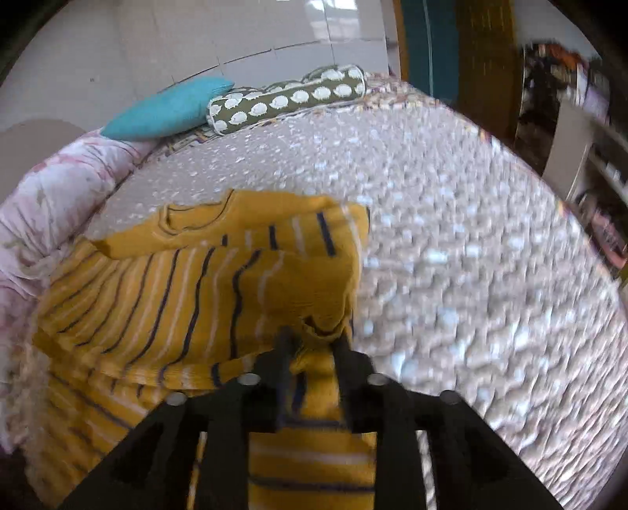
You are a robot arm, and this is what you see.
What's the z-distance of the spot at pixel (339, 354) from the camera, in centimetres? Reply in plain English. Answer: The spot at pixel (339, 354) lies at roughly 9.8 cm from the camera.
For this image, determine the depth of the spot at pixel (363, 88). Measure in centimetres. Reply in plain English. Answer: The estimated depth of the spot at pixel (363, 88) from the camera is 48.4 cm.
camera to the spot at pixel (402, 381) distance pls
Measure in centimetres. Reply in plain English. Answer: Along the camera's viewing axis, the spot at pixel (402, 381) is 13.5 cm out.
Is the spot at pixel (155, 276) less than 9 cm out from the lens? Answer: no
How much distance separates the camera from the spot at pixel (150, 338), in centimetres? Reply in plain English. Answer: The camera is separated from the spot at pixel (150, 338) by 16.2 cm.
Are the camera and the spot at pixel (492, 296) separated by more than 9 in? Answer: no
